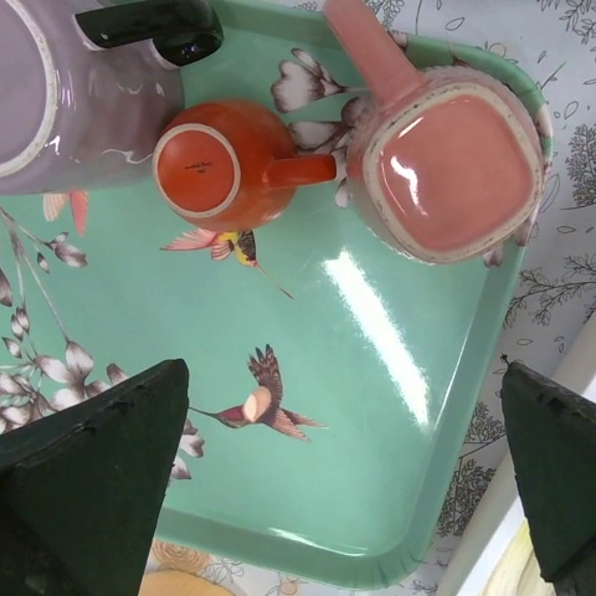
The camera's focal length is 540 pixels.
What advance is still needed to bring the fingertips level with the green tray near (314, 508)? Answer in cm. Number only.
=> 3.3
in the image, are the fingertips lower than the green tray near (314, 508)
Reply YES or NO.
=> NO
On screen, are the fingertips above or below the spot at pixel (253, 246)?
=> below
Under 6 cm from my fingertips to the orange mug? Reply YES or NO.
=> NO
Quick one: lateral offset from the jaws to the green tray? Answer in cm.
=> 1.9 to the left
